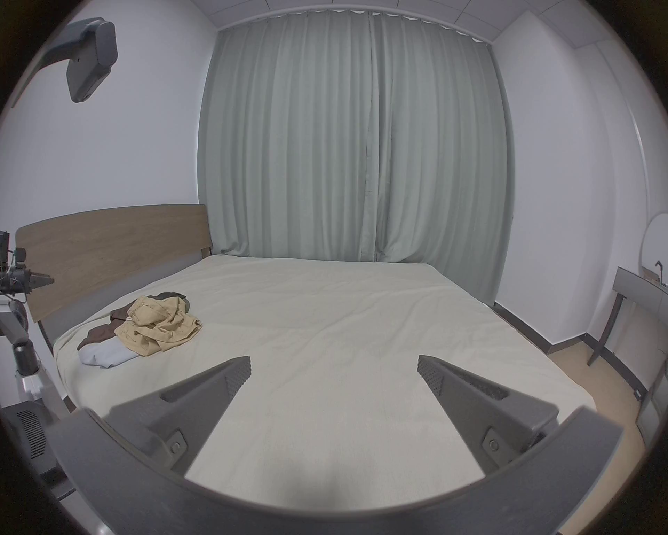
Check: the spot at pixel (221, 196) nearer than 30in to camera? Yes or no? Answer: No.
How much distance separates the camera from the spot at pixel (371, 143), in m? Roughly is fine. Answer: 1.16
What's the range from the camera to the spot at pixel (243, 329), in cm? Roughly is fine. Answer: 56
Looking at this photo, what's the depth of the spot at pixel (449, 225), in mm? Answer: 1307
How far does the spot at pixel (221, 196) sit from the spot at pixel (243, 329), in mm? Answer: 1304
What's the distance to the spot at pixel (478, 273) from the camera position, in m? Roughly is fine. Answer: 1.36
